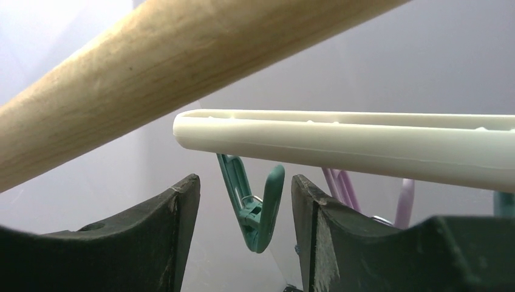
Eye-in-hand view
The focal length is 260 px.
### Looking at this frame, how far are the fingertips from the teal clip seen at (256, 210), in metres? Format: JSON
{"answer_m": 0.021}

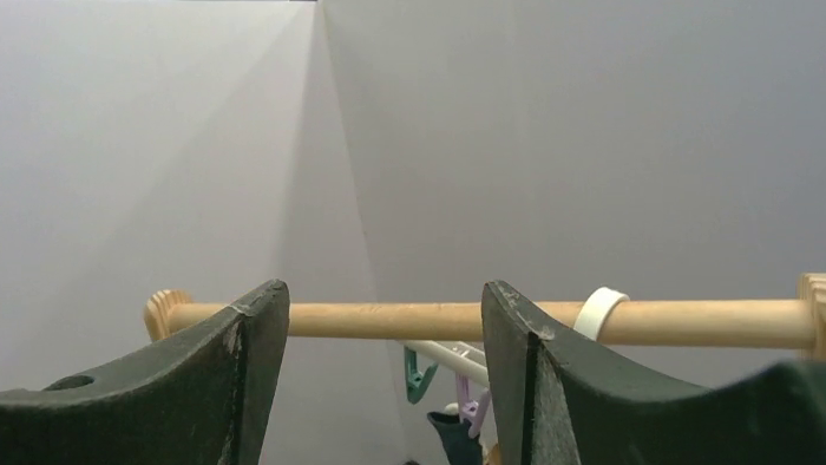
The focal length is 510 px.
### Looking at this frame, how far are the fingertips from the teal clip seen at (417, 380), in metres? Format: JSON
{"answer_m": 0.340}

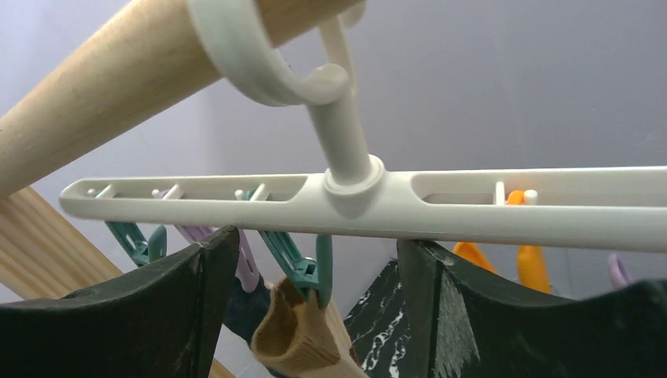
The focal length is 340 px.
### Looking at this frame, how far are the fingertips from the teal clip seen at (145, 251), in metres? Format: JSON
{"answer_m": 0.130}

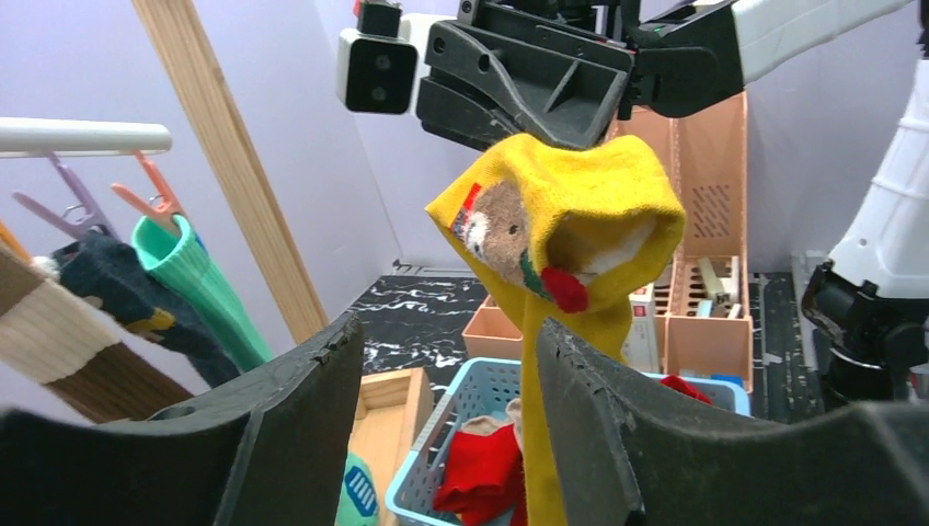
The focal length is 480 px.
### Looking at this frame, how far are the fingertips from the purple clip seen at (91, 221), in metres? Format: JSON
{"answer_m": 0.258}

